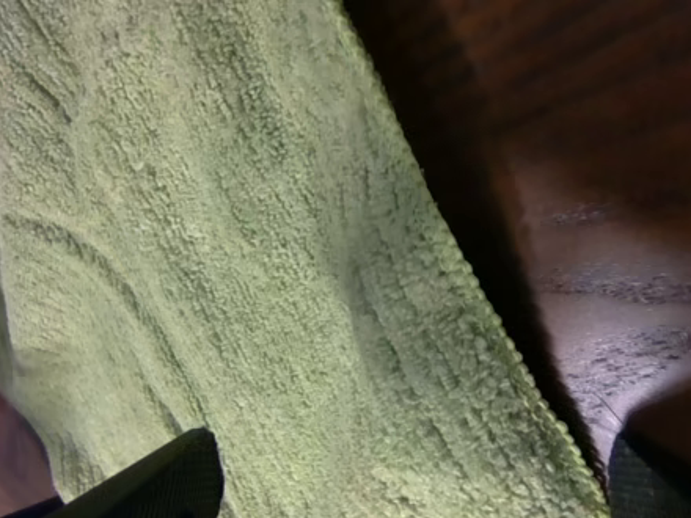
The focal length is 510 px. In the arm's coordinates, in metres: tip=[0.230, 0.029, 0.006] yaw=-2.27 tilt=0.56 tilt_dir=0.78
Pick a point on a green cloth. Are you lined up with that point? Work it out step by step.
Green cloth: at (168, 181)
Going straight down, the gripper lands at: (427, 447)
Offset right in the image ≈ -0.097 m
Offset up in the image ≈ 0.040 m
Image right, in the arm's axes = (cos(yaw), sin(yaw)) = (cos(-2.27), sin(-2.27)) = (-0.644, -0.765)
Image up, in the arm's axes = (-sin(yaw), cos(yaw)) = (0.765, -0.644)
Move = offset right × image right + offset up × image up = -0.097 × (-0.644, -0.765) + 0.040 × (0.765, -0.644) = (0.093, 0.048) m
Goal = tip + move = (0.230, 0.029) + (0.093, 0.048) = (0.323, 0.077) m
Length of the move = √(0.093² + 0.048²) = 0.105 m
Lined up (within 0.02 m)? 0.105 ≥ 0.02, so no
